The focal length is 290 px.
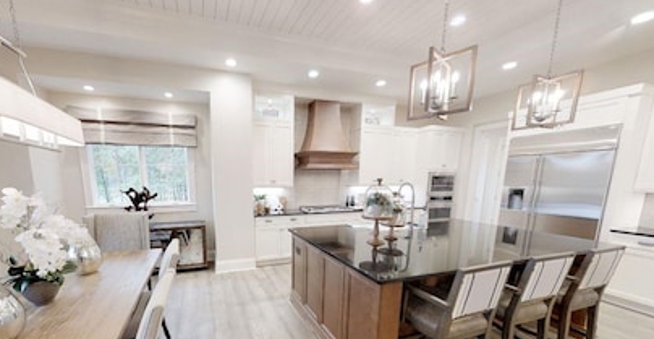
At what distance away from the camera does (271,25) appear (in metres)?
3.27

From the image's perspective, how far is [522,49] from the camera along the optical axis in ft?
11.2

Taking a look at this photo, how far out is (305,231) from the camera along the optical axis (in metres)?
2.74

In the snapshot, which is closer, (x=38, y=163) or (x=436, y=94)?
(x=436, y=94)

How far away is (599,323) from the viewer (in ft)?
8.74

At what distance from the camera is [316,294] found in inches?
96.0

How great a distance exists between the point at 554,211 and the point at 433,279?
2592mm

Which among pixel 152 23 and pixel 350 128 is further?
pixel 350 128

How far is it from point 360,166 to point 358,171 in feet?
0.30

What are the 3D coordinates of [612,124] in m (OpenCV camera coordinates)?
(3.11, -0.45, 3.22)

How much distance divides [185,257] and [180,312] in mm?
1217

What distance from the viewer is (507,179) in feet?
13.9

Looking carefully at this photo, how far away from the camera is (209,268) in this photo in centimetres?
406

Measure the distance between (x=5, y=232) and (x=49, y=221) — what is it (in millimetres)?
2374

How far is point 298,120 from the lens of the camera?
4.84 m

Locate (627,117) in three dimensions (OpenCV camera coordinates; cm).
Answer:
(317, -51, 312)

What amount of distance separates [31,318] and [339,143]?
3.87 m

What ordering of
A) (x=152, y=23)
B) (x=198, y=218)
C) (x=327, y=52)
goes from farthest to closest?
(x=198, y=218), (x=327, y=52), (x=152, y=23)

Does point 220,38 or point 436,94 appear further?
point 220,38

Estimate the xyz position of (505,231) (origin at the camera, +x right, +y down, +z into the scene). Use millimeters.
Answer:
(1760, 636, 2781)

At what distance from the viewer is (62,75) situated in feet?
10.5

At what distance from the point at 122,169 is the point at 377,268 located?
4198 mm

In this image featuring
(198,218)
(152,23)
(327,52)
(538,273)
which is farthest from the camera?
(198,218)
